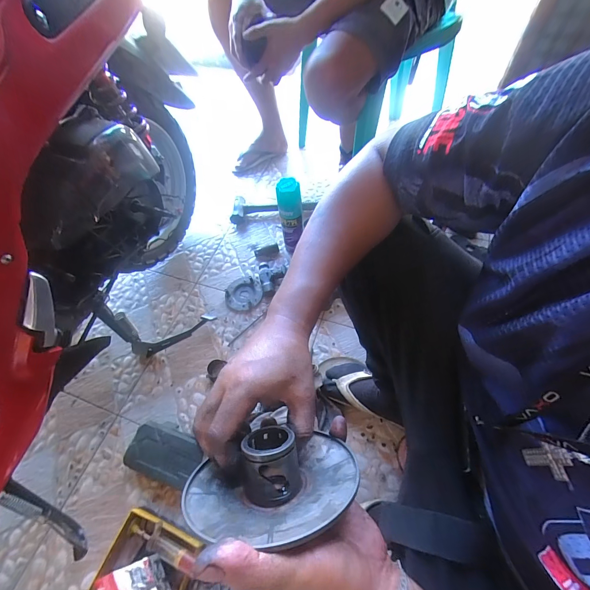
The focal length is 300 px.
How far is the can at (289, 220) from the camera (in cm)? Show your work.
Edge pixels: (282, 177), (291, 255)
Actual size ≈ 23.0 cm
Size in the image = √((291 − 282)² + (255 − 177)²) = 79 px
Depth = focal length × actual size / size in the image = 300 × 23.0 / 79 = 87.3 cm
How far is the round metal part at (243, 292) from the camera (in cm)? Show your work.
Edge pixels: (224, 294), (263, 294)
Actual size ≈ 11.6 cm
Size in the image = 263 − 224 = 39 px
Depth = focal length × actual size / size in the image = 300 × 11.6 / 39 = 89.2 cm
